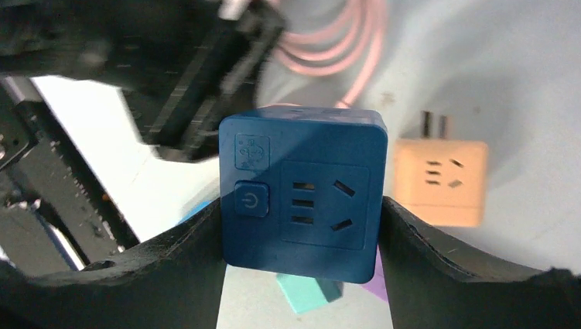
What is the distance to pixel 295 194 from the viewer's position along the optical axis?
11.4 cm

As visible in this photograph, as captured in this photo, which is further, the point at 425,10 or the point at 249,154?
the point at 425,10

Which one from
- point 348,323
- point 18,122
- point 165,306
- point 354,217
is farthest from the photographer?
point 18,122

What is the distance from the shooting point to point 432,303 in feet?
0.258

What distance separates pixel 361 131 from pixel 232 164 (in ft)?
0.150

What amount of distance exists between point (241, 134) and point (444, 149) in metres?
0.155

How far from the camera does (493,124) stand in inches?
10.12

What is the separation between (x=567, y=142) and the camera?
0.248 metres

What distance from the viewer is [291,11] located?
10.94 inches

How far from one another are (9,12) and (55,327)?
114 mm

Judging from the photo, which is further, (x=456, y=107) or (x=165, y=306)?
(x=456, y=107)

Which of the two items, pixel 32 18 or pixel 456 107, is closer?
pixel 32 18

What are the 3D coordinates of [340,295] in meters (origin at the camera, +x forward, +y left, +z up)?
(0.273, -0.041, -0.108)

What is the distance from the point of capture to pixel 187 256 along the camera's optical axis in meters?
0.095

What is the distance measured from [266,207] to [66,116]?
0.307 meters

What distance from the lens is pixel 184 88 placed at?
0.160 meters

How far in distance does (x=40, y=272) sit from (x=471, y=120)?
439 millimetres

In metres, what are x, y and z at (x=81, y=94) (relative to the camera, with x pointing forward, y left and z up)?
(0.325, 0.200, 0.067)

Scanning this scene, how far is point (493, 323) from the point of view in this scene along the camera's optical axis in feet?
0.178

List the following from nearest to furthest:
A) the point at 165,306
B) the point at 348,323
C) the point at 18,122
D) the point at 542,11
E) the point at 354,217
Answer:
1. the point at 165,306
2. the point at 354,217
3. the point at 542,11
4. the point at 348,323
5. the point at 18,122

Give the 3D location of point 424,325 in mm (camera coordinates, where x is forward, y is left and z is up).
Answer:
(85, -35, -42)

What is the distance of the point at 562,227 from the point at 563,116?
0.089 m

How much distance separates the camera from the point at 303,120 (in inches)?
4.29
